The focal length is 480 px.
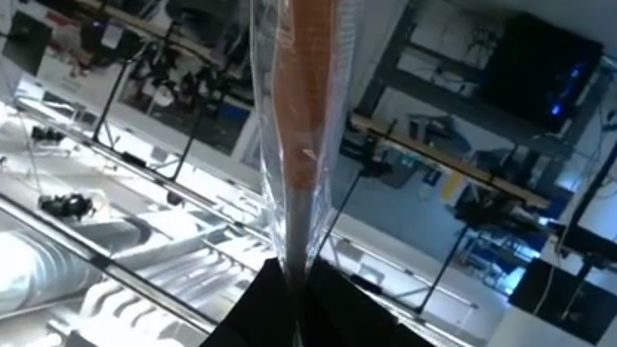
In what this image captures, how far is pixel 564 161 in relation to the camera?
2930 millimetres

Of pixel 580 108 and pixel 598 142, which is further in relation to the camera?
pixel 598 142

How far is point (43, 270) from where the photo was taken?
3206mm

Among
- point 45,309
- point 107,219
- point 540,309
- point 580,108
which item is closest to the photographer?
point 580,108

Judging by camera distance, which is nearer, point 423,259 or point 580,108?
point 580,108

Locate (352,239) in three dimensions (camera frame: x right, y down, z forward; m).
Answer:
(0.320, 0.497, 3.587)

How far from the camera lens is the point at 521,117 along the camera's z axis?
9.257 ft

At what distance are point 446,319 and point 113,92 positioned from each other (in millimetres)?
3105

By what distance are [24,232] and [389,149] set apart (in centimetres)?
270.8

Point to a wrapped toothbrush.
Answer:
(304,107)

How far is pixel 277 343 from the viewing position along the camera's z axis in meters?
0.065

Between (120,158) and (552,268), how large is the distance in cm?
321.5

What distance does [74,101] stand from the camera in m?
3.762

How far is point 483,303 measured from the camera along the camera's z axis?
139.34 inches

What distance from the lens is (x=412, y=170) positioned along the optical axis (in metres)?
3.353

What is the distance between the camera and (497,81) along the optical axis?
9.245 feet

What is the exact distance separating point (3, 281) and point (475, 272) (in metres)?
3.270

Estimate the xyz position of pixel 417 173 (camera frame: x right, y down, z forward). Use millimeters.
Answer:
(732, 4, 3345)
